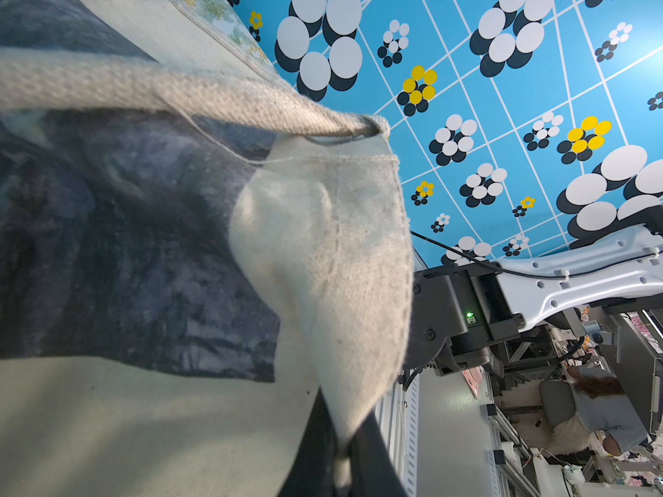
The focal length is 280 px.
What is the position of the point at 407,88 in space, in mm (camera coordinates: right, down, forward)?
(172, -341, 613)

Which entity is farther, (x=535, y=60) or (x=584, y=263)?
(x=535, y=60)

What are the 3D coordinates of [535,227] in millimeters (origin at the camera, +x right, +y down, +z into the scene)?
(538, -54, 725)

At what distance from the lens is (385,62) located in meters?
0.595

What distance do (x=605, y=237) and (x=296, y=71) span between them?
2.126ft

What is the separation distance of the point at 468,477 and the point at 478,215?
57.1 centimetres

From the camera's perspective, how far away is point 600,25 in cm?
47.6

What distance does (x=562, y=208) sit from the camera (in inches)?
26.72

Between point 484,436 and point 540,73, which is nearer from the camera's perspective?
point 540,73

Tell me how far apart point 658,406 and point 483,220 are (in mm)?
476

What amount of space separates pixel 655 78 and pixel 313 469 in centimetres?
82.5

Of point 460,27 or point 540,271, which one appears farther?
point 460,27

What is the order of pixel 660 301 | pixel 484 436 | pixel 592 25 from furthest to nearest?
pixel 484 436 > pixel 592 25 > pixel 660 301

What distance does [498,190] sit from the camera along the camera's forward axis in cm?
69.5

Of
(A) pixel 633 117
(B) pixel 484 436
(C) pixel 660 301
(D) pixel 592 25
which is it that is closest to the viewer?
(C) pixel 660 301

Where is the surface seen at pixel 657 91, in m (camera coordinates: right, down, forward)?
(0.621, -0.280, 0.506)

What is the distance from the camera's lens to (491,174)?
0.676 m

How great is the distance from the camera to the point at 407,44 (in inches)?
22.24

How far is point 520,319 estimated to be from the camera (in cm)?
24.4

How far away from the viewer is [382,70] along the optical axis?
605 millimetres

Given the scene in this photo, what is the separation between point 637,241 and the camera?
0.886ft

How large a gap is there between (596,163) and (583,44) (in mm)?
239

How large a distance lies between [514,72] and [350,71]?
0.341 meters
